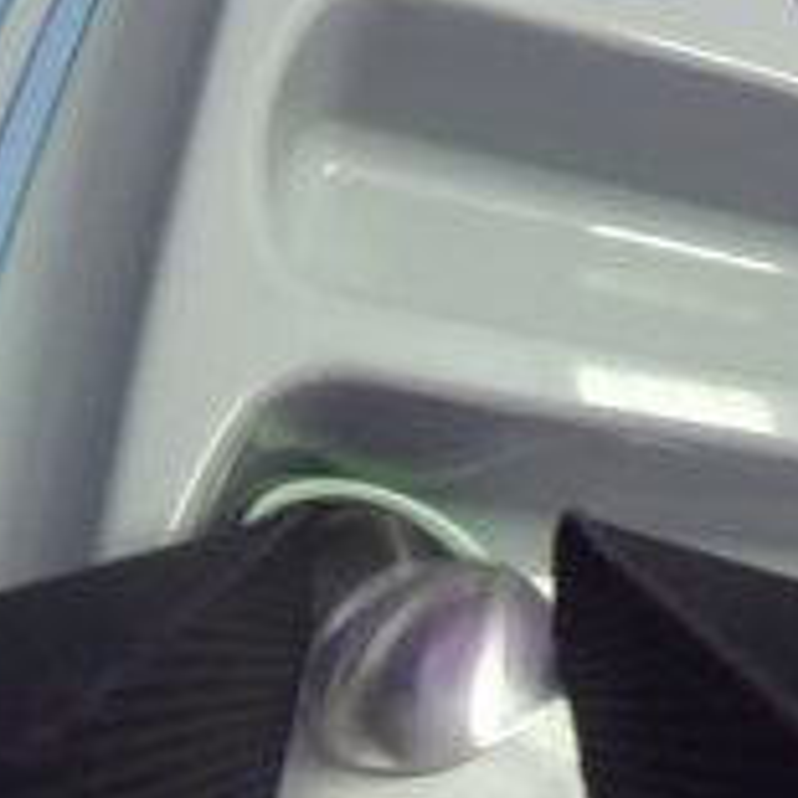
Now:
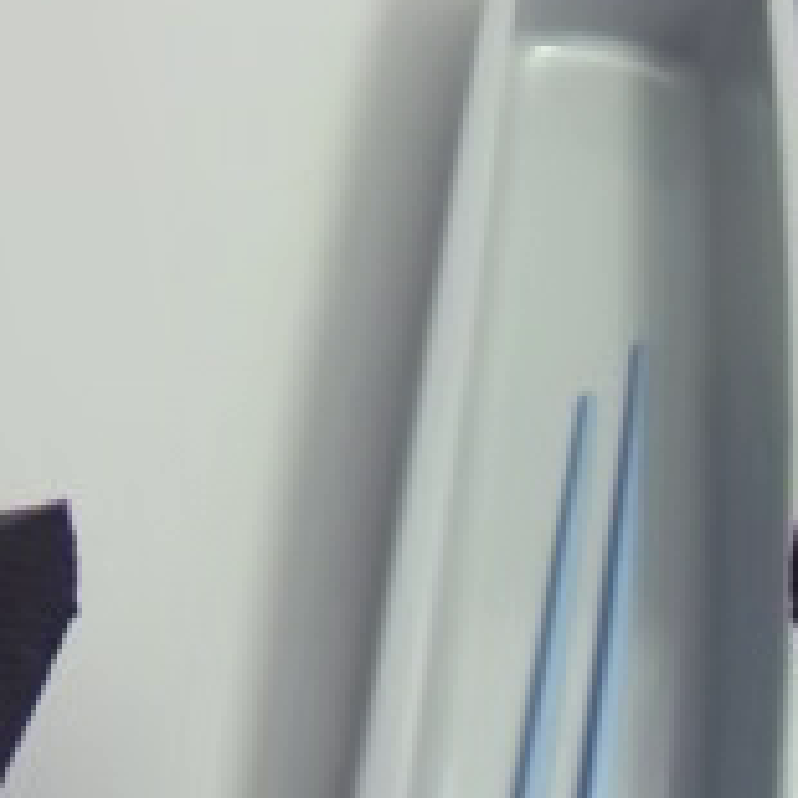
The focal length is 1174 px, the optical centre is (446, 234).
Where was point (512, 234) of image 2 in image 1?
out of view
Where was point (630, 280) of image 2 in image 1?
out of view
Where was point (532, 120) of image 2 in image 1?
out of view
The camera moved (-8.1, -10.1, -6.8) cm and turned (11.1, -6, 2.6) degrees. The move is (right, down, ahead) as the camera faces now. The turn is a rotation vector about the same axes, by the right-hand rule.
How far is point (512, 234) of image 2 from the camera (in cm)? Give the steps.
Same point in image 1: out of view, so can't triangulate
Depth by eye: about 34.0 cm
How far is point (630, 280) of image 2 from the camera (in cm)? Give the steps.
Same point in image 1: out of view, so can't triangulate
Depth by eye: about 33.5 cm
